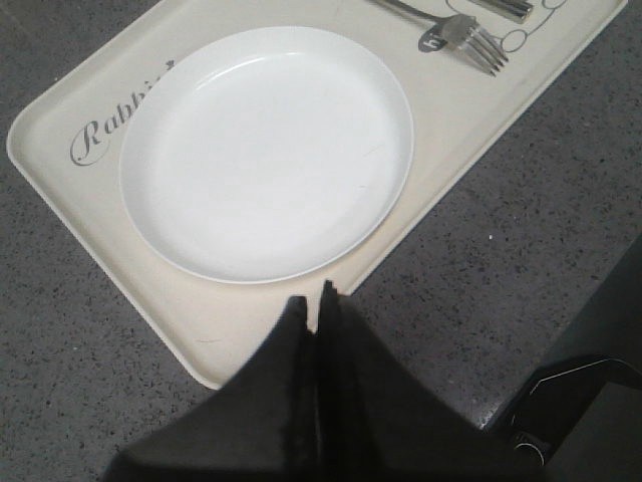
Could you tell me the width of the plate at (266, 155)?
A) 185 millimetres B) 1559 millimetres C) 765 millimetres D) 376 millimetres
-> A
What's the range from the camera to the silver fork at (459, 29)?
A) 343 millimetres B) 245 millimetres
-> A
